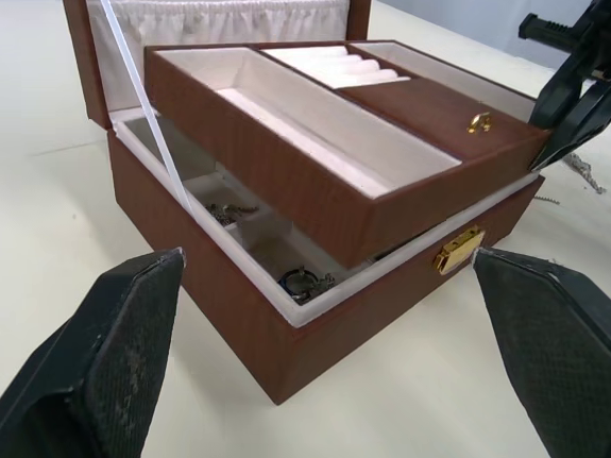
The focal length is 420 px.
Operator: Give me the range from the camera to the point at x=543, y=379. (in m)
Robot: roughly 0.076 meters
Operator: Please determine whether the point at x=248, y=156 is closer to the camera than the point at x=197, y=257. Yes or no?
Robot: yes
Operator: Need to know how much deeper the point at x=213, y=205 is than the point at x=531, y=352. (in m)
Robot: roughly 0.185 meters
